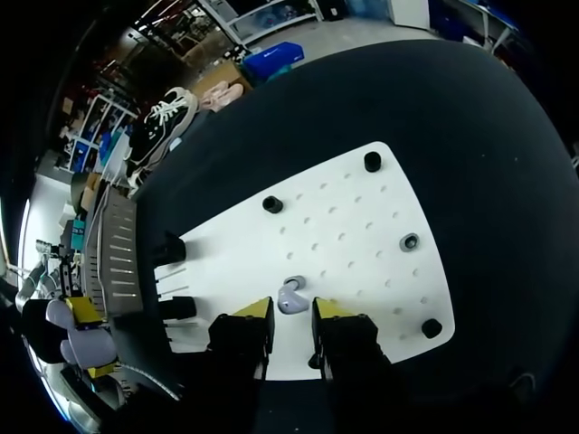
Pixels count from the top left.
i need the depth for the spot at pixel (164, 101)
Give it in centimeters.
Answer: 44.8
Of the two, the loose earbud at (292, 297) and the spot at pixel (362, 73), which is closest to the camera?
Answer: loose earbud at (292, 297)
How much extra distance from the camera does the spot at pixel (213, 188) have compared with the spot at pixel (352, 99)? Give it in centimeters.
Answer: 4.4
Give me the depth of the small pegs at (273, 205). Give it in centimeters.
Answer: 13.8
